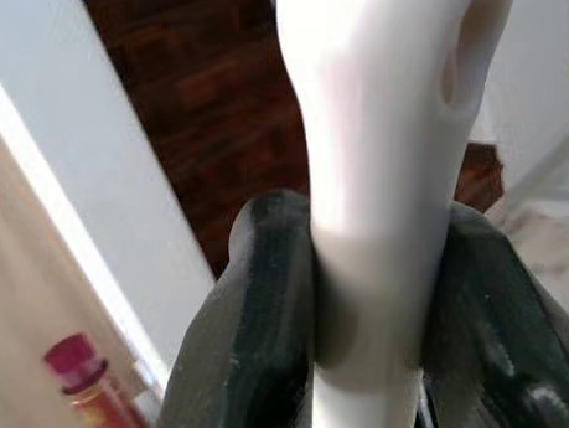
Check whether the spot at (306,99) lies at a greater depth than the spot at (88,171).
(1) Yes (2) No
(2) No
I'd like the distance from the camera to the spot at (133,314).
(1) 318.6 centimeters (2) 206.9 centimeters (3) 87.3 centimeters (4) 134.4 centimeters
(3) 87.3 centimeters
So how far away from us is the spot at (62,139) in this picture?
(1) 41.0 centimeters (2) 77.3 centimeters (3) 21.8 centimeters
(2) 77.3 centimeters
Identify the one closer to the camera: the spot at (66,367) or the spot at (139,179).
(1) the spot at (139,179) (2) the spot at (66,367)
(1) the spot at (139,179)
Is the spot at (167,274) less than 50 centimeters away from where the picture was taken?
(1) No (2) Yes
(1) No
